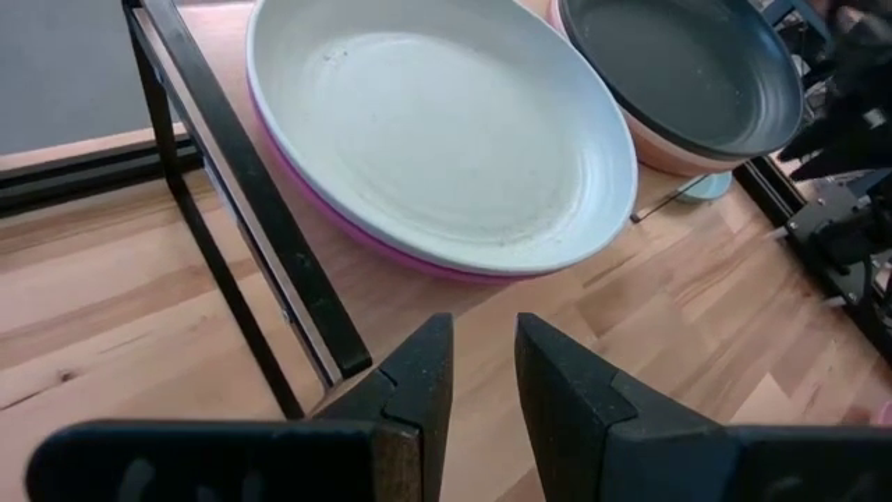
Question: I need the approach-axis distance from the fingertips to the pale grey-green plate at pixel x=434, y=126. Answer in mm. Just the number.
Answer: 147

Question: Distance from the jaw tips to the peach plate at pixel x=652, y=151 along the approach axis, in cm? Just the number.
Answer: 20.6

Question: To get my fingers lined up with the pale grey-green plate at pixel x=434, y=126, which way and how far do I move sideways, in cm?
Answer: left 1.8

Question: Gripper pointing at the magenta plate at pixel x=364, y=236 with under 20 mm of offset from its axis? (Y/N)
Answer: N

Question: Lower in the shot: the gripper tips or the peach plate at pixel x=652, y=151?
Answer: the gripper tips

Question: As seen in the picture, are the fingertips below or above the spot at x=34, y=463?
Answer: above

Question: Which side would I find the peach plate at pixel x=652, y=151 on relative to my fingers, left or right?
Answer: right

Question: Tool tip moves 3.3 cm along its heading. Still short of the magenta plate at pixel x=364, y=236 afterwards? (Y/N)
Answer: Y

